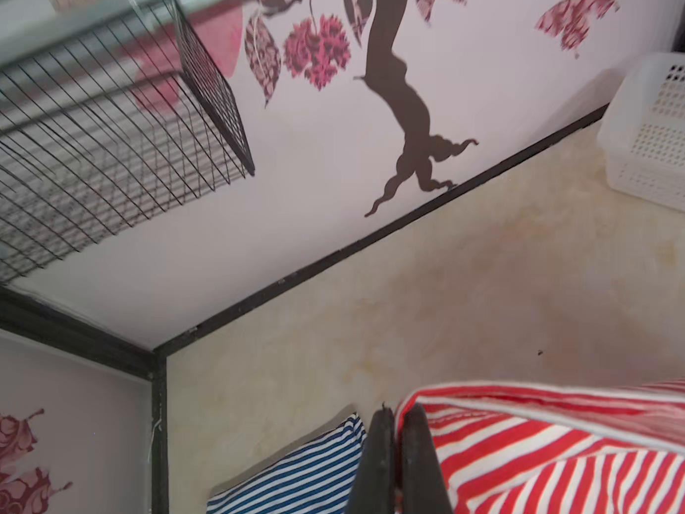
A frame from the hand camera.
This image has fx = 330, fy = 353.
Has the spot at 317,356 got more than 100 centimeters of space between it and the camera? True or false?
false
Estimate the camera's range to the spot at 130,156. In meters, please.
The camera is 0.437 meters from the spot at 130,156.
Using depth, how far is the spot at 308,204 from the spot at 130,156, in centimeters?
Looks like 24.3 centimeters.
